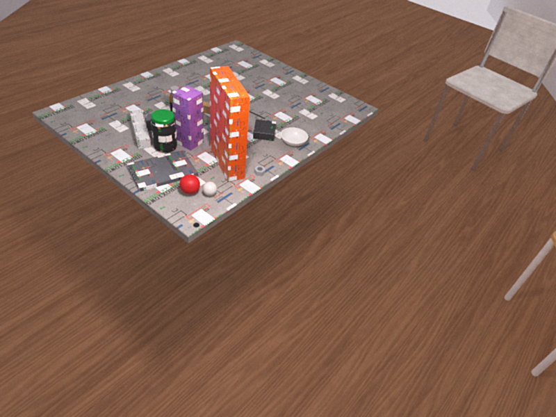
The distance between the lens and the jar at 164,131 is 142 cm.
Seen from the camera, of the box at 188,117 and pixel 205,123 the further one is pixel 205,123.
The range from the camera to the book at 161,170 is 140 cm.
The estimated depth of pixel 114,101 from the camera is 169 cm.
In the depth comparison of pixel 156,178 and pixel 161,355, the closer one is pixel 156,178.
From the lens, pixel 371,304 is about 202 cm away.
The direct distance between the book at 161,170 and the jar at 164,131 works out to 13 cm.
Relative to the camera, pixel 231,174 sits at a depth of 140 cm.
